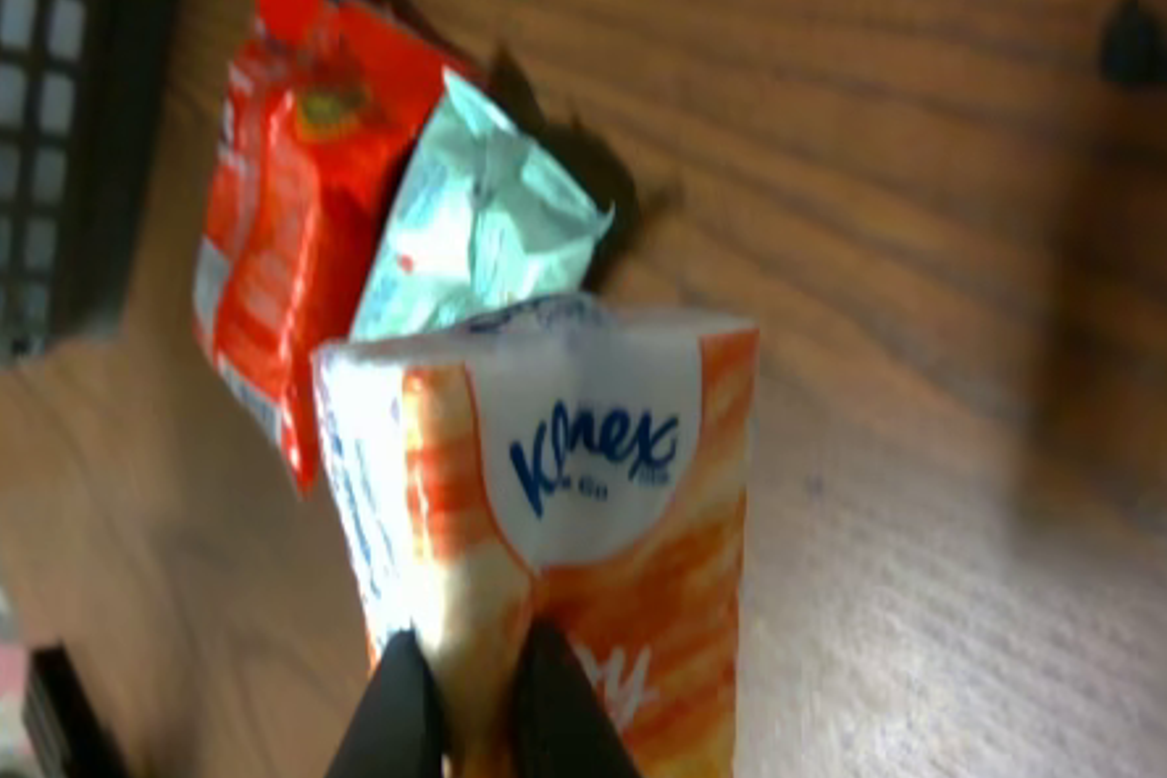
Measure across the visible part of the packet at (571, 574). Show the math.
True size ≈ 4.6 cm
Endpoints: (356, 572), (740, 576)
Apparent size = √((740 - 356)² + (576 - 572)²) = 384 px
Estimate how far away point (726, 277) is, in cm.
19.6
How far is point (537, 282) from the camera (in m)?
0.206
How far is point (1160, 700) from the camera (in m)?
0.137
